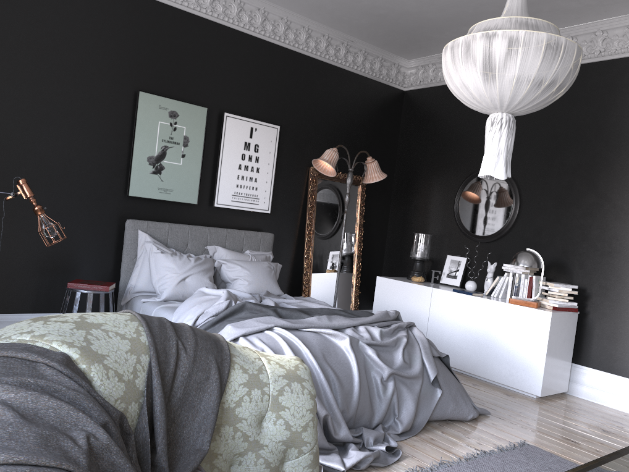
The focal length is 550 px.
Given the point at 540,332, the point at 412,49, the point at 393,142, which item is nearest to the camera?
the point at 540,332

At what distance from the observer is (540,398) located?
5.45 meters

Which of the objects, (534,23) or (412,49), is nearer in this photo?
(534,23)

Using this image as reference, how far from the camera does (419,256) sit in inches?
281

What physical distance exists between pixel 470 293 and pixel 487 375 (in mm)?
894

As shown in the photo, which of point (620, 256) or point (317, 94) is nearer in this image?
point (620, 256)

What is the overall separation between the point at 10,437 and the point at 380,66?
729 cm

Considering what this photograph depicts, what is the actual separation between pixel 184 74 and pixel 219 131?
2.30 feet

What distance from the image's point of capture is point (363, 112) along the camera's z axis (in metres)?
7.48

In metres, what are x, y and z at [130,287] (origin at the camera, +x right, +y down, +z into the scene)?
(-1.80, 0.50, 5.33)

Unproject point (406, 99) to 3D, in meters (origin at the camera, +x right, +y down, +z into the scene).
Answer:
(1.33, -1.96, 7.90)

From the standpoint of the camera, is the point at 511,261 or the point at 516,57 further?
the point at 511,261

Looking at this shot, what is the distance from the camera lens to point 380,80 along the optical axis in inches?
299

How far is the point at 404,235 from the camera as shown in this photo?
7.73m

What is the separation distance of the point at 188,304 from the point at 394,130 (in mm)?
4487

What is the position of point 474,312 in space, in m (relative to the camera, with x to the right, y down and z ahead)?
(1.75, 0.84, 5.99)

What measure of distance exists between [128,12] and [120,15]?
85 millimetres

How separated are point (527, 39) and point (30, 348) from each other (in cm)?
271

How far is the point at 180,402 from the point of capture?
1.57 metres

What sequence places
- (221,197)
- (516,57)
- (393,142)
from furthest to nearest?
1. (393,142)
2. (221,197)
3. (516,57)

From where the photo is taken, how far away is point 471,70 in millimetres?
3046

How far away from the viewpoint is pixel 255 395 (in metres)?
1.81

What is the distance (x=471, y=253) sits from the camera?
6841 millimetres
